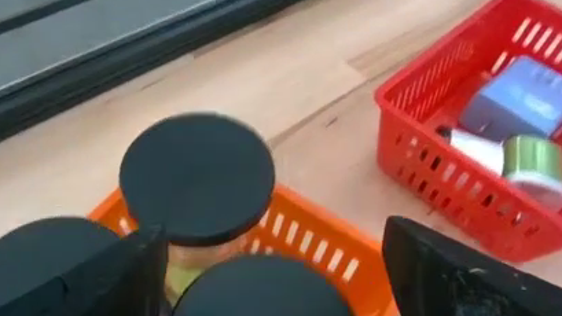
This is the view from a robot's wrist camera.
If the dark cap at <197, 173> and the blue block at <522, 105> traded places in a tray, with the dark cap at <197, 173> moving to where the blue block at <522, 105> is, which way in the image would the dark cap at <197, 173> move, right or left?
Right.

If a waterline drawn on the image rose steadily from its bottom edge, which of the dark cap at <197, 173> or the blue block at <522, 105> would it reach first?
The dark cap.

From the camera's view, can you rule out the blue block at <522, 105> being to the left of the dark cap at <197, 173>?
Yes.

Suppose we store range-from-camera for the blue block at <522, 105> and the dark cap at <197, 173>. Which gets the maximum of the two ranges, the dark cap at <197, 173> or the blue block at <522, 105>?
The blue block.

Scanning the photo from top to bottom, which of the dark cap at <197, 173> or the blue block at <522, 105> would you reach last?
The dark cap.

